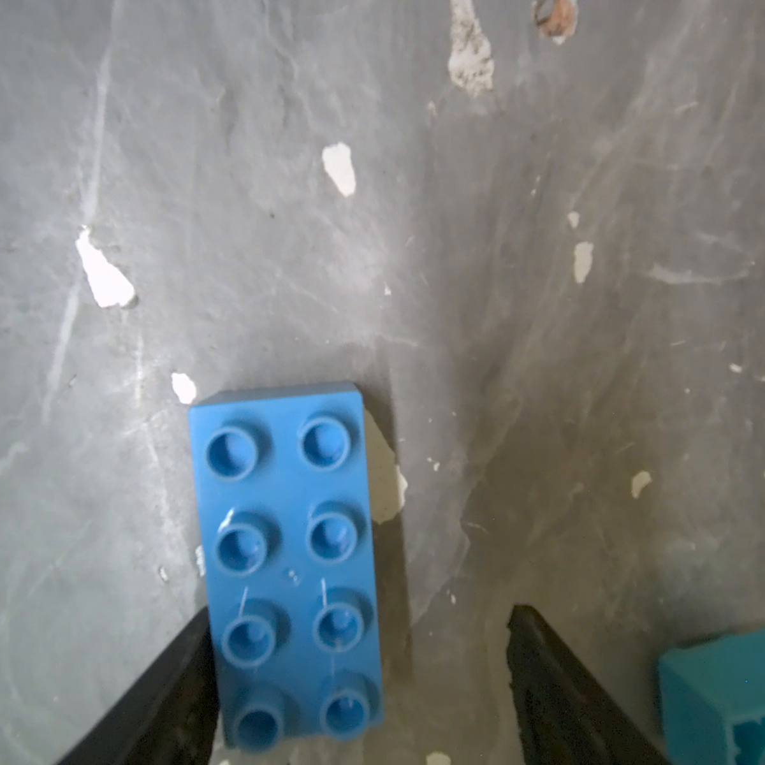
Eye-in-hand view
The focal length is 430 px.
Taken left-right from the claw, the long blue brick is located 15 millimetres left.
Seen from the camera, the long blue brick lies at a depth of 83 millimetres.
